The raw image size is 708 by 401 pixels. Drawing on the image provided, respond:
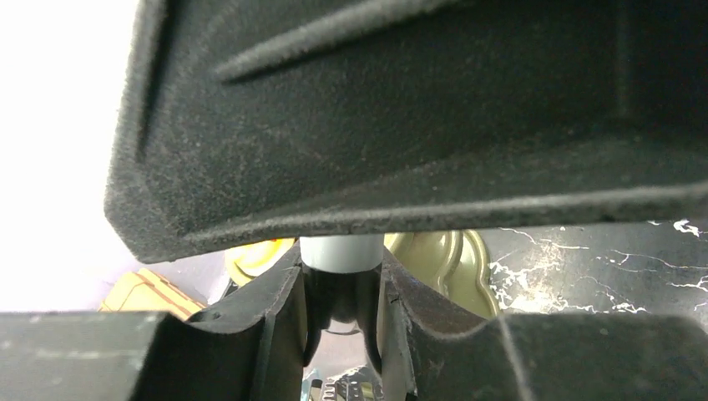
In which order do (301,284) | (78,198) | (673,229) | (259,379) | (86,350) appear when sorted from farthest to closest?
(78,198)
(673,229)
(301,284)
(259,379)
(86,350)

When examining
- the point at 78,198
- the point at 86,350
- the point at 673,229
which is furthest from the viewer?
the point at 78,198

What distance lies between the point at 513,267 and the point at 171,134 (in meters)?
0.500

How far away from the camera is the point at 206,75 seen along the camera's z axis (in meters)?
0.043

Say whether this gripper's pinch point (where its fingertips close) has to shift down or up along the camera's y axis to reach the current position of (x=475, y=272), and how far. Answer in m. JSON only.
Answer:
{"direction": "down", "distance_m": 0.076}

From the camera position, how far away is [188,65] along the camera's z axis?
43 mm

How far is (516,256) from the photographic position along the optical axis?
0.480 metres

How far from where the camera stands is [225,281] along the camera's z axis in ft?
2.441

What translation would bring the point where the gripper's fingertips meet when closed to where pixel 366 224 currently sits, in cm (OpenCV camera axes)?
(0.5, -1.5, -10.2)

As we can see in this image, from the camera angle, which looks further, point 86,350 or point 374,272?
point 374,272

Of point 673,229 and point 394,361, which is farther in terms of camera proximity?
point 673,229

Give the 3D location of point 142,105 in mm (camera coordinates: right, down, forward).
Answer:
(-26, -13, 46)

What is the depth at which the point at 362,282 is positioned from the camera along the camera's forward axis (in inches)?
4.46

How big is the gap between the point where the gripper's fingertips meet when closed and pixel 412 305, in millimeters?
70

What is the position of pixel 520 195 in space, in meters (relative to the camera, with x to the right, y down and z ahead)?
(0.018, -0.001, 0.038)

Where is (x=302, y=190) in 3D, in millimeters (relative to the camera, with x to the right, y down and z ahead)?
(-6, -2, 49)

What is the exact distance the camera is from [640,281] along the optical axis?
15.72 inches

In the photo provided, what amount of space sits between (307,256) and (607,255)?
0.453 meters

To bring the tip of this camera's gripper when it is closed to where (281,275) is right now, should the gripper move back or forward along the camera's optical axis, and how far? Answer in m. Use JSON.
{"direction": "back", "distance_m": 0.045}

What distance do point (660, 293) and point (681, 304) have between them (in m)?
0.018

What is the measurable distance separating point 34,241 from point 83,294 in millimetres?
109

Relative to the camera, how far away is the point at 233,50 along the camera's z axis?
1.65 inches

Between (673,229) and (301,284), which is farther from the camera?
(673,229)

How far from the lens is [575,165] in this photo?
0.039m

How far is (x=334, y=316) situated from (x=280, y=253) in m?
0.222

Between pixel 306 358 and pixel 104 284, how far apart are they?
62.5 centimetres

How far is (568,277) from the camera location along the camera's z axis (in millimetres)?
437
